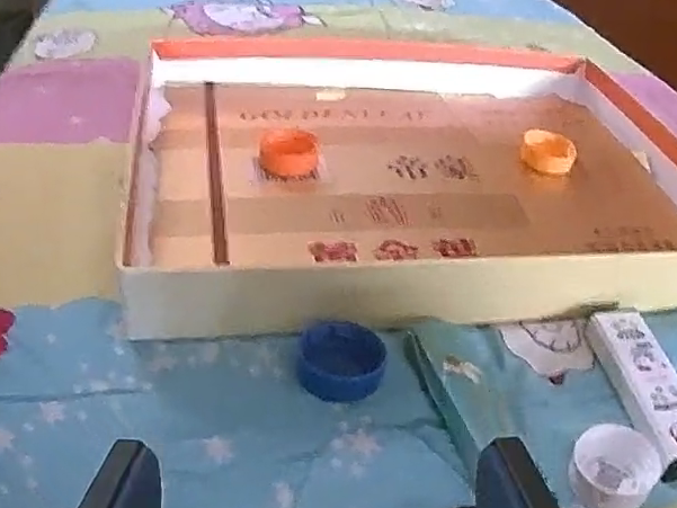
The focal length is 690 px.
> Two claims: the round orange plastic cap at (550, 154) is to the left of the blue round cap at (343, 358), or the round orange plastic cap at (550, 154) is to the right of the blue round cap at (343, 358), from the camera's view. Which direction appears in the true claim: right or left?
right
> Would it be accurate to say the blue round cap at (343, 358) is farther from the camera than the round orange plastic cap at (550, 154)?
no
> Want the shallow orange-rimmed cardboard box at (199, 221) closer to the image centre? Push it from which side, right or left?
left
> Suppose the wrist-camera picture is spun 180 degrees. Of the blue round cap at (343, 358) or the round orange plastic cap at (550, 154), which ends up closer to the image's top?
the blue round cap
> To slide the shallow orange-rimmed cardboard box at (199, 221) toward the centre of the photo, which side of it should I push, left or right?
left
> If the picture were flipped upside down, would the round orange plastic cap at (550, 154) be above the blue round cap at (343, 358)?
no
